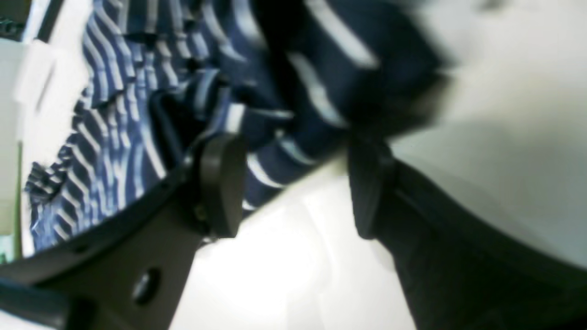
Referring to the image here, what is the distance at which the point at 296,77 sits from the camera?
14.2 cm

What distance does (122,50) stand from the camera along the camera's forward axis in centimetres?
29.5

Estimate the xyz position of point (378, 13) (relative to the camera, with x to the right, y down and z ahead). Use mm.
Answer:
(40, -71, 118)

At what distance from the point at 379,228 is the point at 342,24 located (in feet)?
0.324

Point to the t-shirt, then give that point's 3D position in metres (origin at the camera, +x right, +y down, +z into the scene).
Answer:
(276, 114), at (-0.010, -0.029, 0.145)

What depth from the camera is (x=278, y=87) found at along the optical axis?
0.144 metres

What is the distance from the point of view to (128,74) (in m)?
0.281

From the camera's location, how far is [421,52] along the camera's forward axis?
0.112 m

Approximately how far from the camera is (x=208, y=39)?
0.661 feet

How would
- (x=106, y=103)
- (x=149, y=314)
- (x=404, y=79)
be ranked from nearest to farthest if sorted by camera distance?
(x=149, y=314), (x=404, y=79), (x=106, y=103)

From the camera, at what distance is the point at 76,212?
34.8cm

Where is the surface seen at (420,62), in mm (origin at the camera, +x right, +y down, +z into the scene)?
(57, -46, 113)

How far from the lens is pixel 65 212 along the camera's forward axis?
367mm

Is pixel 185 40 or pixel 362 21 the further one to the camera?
pixel 185 40

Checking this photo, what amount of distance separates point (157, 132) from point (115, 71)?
6.92 inches

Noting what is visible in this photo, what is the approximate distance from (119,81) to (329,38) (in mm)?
279

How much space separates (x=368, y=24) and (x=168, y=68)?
0.199 metres

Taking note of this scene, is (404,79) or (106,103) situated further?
(106,103)
